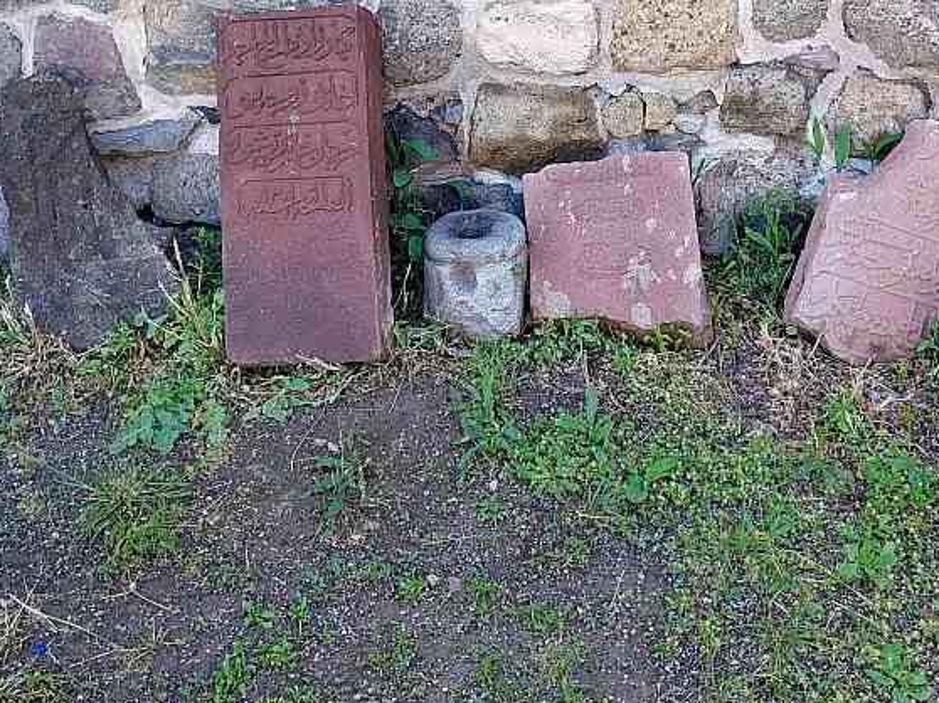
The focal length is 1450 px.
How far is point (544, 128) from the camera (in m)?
3.44
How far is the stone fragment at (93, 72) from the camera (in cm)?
392.9
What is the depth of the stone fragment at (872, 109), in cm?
337.3
